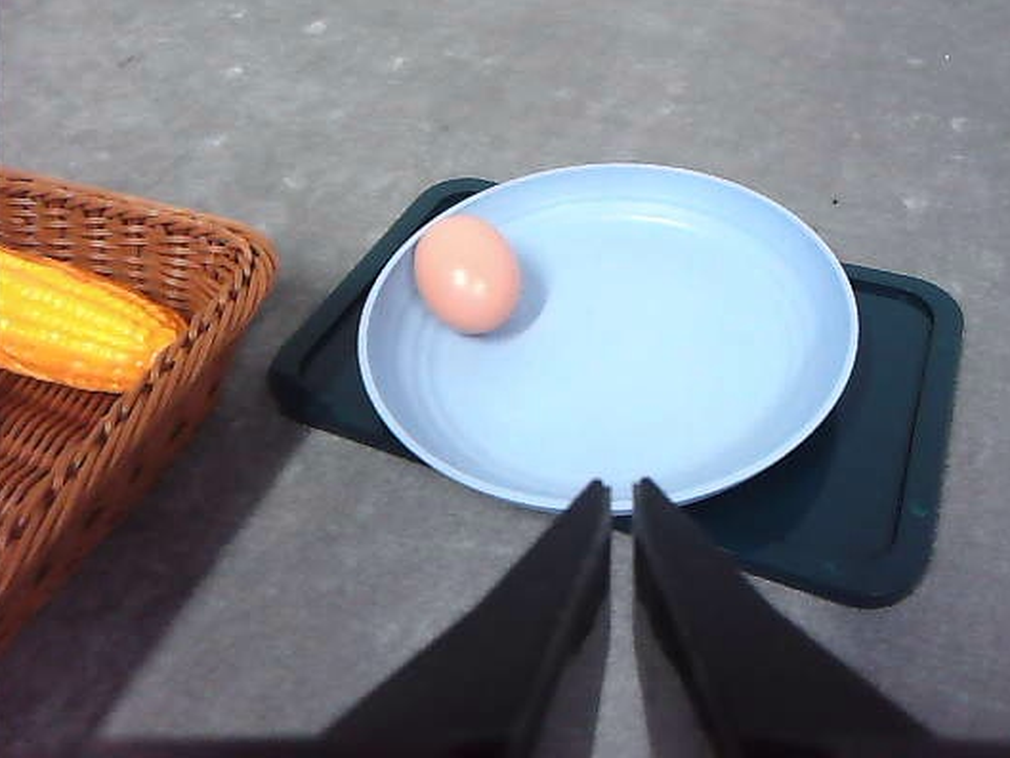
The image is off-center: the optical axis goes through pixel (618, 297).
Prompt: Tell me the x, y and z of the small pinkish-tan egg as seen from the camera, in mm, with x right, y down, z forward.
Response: (-61, -10, 350)

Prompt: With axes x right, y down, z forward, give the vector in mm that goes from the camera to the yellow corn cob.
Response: (-208, 8, 328)

